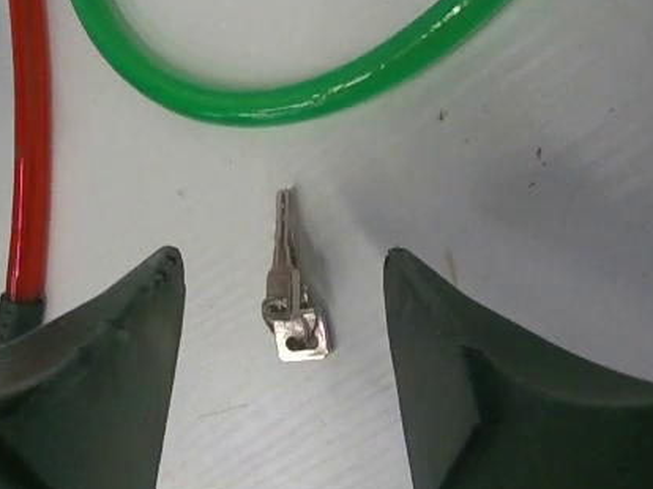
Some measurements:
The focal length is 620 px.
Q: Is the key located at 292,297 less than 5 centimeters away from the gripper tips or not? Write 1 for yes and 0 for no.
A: 1
